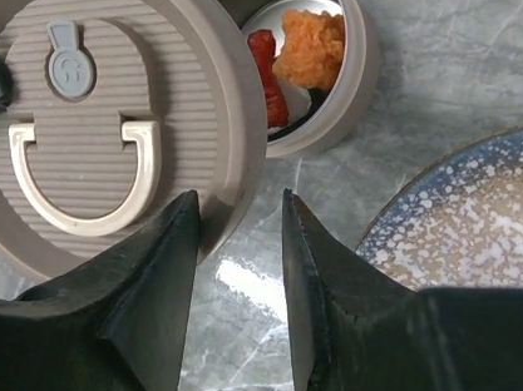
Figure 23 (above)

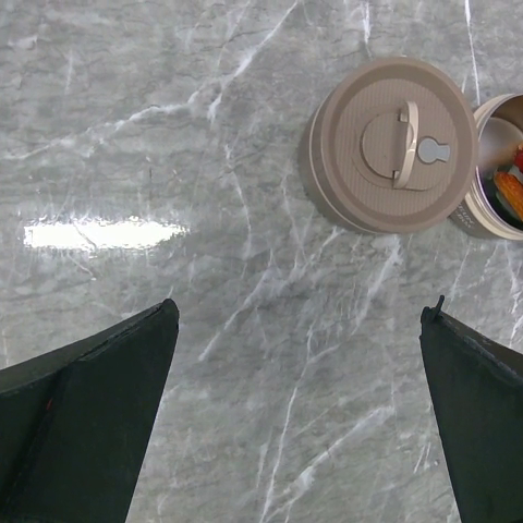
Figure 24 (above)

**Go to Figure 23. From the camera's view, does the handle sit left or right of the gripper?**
Left

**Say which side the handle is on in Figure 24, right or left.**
Right

